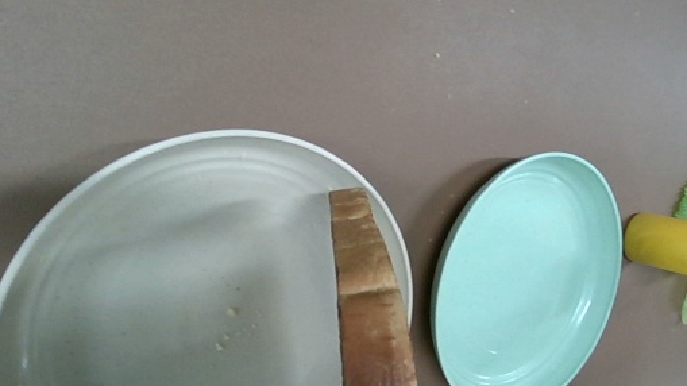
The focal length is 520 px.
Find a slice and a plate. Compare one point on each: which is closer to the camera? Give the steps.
Slice: at (375, 325), depth ~ 13.3 cm
Plate: at (153, 311), depth ~ 24.7 cm
Comparison: 13.3 < 24.7
Closer: slice
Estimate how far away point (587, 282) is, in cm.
44.9
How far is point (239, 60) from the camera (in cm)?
25.6
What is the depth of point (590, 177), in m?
0.400
